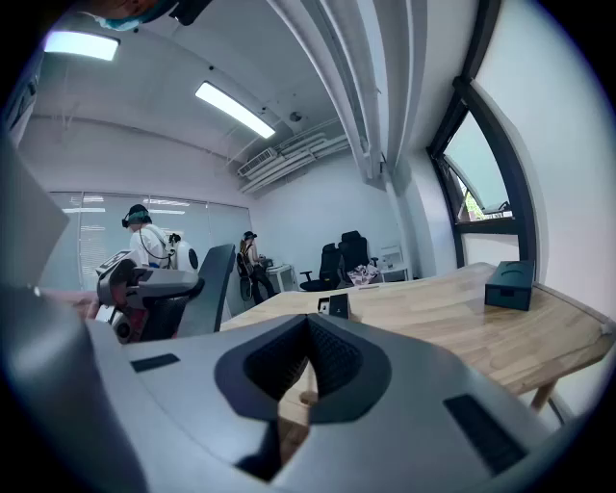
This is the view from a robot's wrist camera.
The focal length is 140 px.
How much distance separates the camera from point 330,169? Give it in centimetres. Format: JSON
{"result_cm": 282.8}
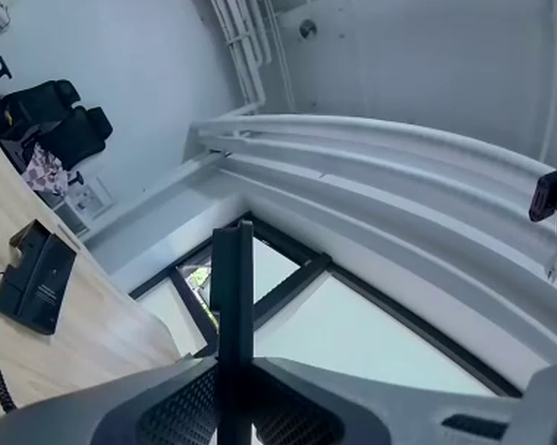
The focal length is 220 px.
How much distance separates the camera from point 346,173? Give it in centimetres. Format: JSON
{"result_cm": 127.0}
